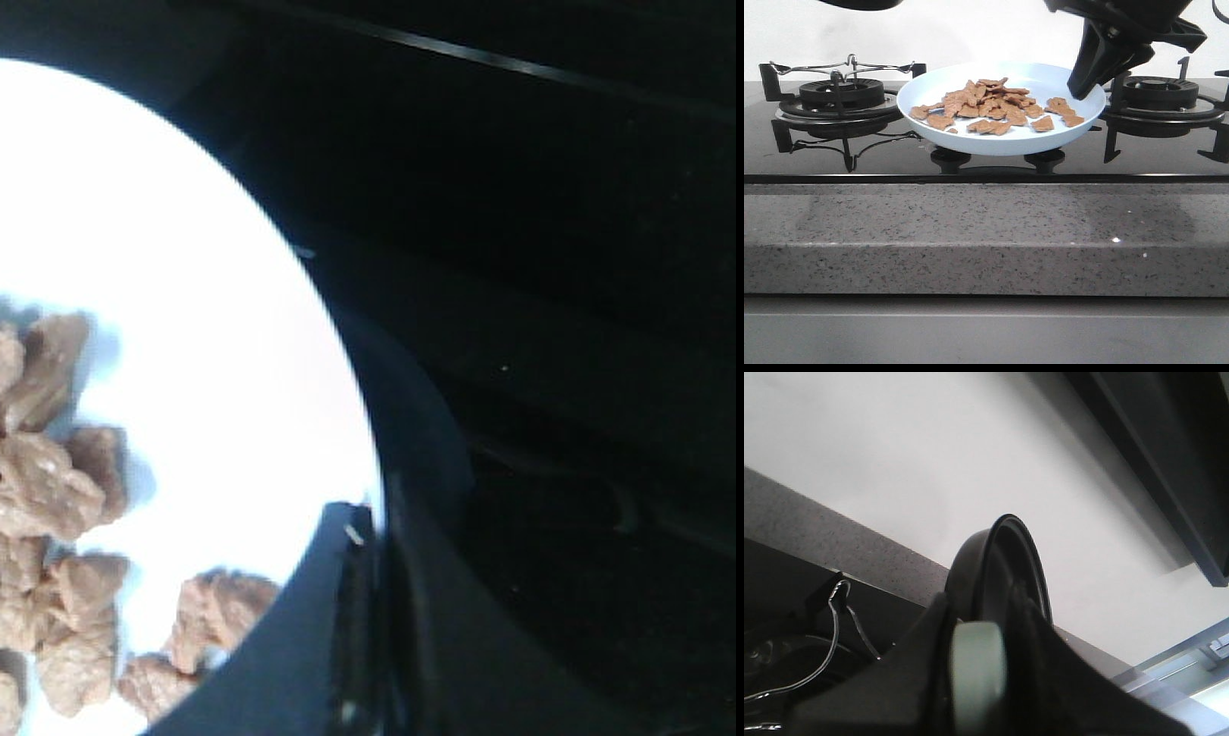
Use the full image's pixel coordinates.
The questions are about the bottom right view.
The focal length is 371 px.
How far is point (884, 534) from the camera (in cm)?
52.0
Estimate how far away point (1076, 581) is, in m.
0.725
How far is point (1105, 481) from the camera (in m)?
0.545
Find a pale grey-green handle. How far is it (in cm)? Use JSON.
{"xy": [975, 671], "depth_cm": 8.5}
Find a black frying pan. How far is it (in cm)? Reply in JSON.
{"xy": [1009, 569], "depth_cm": 25.2}
